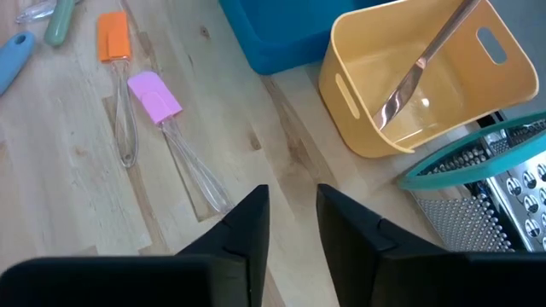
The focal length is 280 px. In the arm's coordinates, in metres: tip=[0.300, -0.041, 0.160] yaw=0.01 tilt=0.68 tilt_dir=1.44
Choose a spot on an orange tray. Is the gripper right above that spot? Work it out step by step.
Orange tray: at (363, 64)
Where the gripper would land: (262, 224)
Error right in the image ≈ 0.121 m
Error up in the image ≈ 0.192 m
Image right, in the arm's axes = (cos(yaw), sin(yaw)) = (cos(0.01), sin(0.01)) = (1.000, 0.010)
Image up, in the arm's axes = (-sin(yaw), cos(yaw)) = (-0.010, 1.000)
Move = error right · image right + error up · image up = 0.121 · (1.000, 0.010) + 0.192 · (-0.010, 1.000) = (0.119, 0.193) m
Target = tip + move = (0.300, -0.041) + (0.119, 0.193) = (0.419, 0.152) m
Length of the move = √(0.119² + 0.193²) = 0.227 m
Lined up (within 0.02 m)? 0.227 ≥ 0.02, so no
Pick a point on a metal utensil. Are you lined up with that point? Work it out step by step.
Metal utensil: at (422, 63)
Where the gripper would land: (262, 224)
Error right in the image ≈ 0.169 m
Error up in the image ≈ 0.169 m
Image right, in the arm's axes = (cos(yaw), sin(yaw)) = (cos(0.01), sin(0.01)) = (1.000, 0.010)
Image up, in the arm's axes = (-sin(yaw), cos(yaw)) = (-0.010, 1.000)
Move = error right · image right + error up · image up = 0.169 · (1.000, 0.010) + 0.169 · (-0.010, 1.000) = (0.167, 0.171) m
Target = tip + move = (0.300, -0.041) + (0.167, 0.171) = (0.467, 0.130) m
Length of the move = √(0.167² + 0.171²) = 0.239 m
Lined up (within 0.02 m)? 0.239 ≥ 0.02, so no
